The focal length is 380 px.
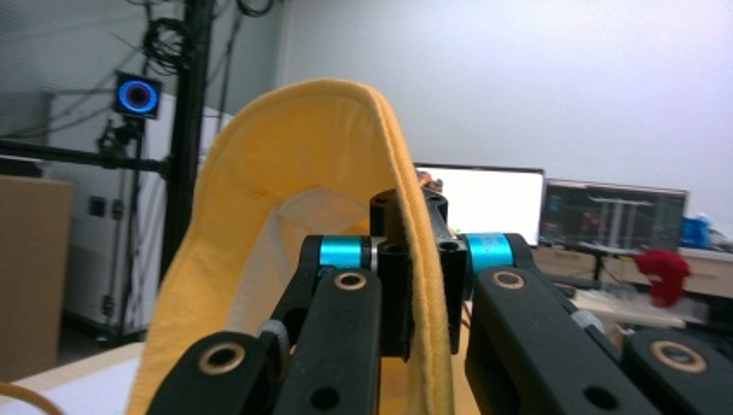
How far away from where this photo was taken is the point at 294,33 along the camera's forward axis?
389.3 cm

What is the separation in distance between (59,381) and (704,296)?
285.1cm

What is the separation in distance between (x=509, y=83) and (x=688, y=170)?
1.391m

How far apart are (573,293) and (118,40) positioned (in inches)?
119.77

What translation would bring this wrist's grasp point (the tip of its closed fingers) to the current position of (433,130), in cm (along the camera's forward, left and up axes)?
(320.1, -57.3, 67.9)

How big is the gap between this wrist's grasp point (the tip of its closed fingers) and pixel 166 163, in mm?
1468

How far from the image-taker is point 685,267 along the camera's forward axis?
1.279 m

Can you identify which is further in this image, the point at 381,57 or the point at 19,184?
the point at 381,57

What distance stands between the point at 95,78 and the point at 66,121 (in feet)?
1.455

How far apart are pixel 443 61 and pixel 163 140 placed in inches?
99.99

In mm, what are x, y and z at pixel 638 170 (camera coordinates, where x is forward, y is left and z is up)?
(2686, -1957, 264)

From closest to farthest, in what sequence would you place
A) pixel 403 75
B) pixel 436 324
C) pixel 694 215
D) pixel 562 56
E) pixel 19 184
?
pixel 436 324
pixel 19 184
pixel 694 215
pixel 562 56
pixel 403 75

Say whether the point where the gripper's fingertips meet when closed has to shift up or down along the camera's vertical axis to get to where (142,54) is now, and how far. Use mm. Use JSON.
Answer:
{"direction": "up", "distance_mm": 536}

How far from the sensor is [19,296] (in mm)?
1500

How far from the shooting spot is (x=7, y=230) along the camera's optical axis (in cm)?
145.2

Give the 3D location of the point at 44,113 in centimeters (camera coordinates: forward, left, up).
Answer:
(213.8, 185.2, 53.7)

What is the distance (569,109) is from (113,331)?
330.6 cm

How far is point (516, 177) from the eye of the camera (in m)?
1.742

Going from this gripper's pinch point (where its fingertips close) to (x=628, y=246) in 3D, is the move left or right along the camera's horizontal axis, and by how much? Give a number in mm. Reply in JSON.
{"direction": "right", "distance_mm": 1102}

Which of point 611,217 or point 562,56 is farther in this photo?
point 562,56

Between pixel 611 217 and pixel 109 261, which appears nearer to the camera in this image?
pixel 611 217

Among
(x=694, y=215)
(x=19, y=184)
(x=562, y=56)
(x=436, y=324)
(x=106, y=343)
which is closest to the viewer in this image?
(x=436, y=324)

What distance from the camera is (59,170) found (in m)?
1.892

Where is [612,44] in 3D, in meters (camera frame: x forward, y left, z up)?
(2.787, -1.838, 1.218)

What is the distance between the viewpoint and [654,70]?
268.4 centimetres

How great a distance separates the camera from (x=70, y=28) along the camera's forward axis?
2219 mm

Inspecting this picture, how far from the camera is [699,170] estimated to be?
8.382 ft
